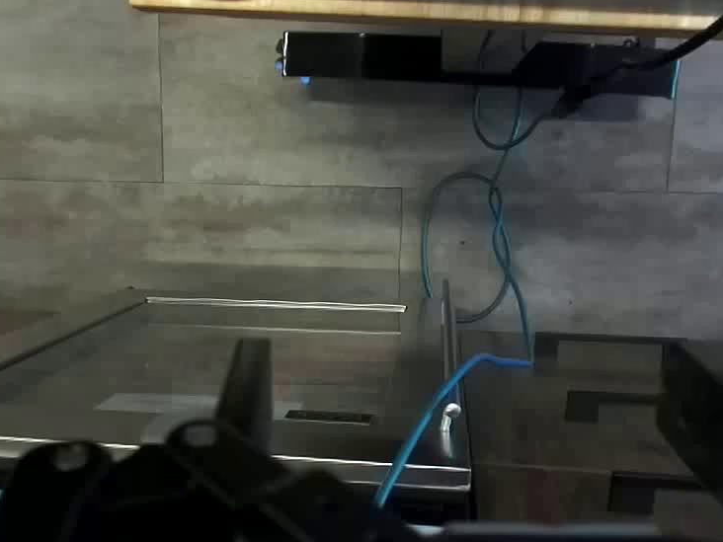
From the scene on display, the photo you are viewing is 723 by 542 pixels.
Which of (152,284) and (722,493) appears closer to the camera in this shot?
(722,493)

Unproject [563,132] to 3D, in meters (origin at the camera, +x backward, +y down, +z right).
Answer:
(-1.307, -0.243, 0.355)

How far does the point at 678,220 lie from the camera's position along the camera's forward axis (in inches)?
51.64

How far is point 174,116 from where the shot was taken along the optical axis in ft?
4.457

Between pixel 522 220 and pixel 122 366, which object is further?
pixel 522 220

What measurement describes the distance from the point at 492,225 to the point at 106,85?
2.528 feet

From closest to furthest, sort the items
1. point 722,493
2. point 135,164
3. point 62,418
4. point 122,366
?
point 722,493, point 62,418, point 122,366, point 135,164

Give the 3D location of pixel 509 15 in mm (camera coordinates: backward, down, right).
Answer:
(-566, -195, 112)

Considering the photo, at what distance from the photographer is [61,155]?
1.396 metres

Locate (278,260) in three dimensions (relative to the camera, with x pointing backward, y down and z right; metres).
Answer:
(-1.383, -0.020, -0.161)

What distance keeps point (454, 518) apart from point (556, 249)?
0.859 m

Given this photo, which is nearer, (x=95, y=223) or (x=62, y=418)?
(x=62, y=418)

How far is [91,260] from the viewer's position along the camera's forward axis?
142.5cm

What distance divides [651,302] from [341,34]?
72.8 centimetres

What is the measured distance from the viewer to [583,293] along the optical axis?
4.427 ft

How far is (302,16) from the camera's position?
23.10 inches

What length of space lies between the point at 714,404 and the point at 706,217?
4.233ft

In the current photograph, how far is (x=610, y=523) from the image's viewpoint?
1.980 ft

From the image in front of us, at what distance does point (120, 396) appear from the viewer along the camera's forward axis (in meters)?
0.753

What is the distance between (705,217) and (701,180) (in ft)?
0.218

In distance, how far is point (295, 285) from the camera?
4.506 ft

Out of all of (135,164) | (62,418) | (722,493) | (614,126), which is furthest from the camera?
(135,164)

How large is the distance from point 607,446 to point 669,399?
0.645 m
